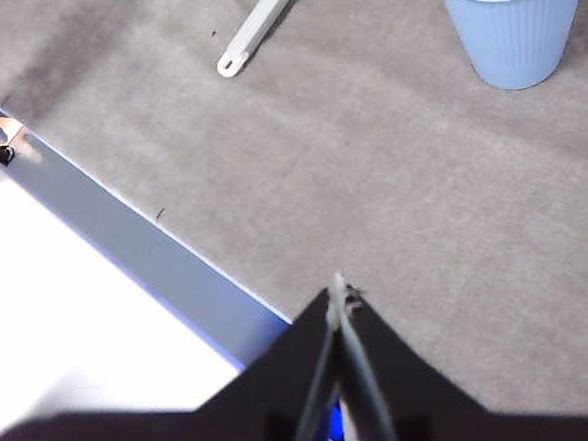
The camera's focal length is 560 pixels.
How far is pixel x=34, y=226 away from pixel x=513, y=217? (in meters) roughly 0.358 m
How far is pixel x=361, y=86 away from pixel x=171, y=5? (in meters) roughly 0.201 m
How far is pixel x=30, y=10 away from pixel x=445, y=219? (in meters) roughly 0.454 m
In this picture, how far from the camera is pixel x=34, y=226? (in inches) roughly 18.2 in
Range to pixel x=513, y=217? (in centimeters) roughly 32.9 cm
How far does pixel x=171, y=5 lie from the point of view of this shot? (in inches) roughly 19.3 in
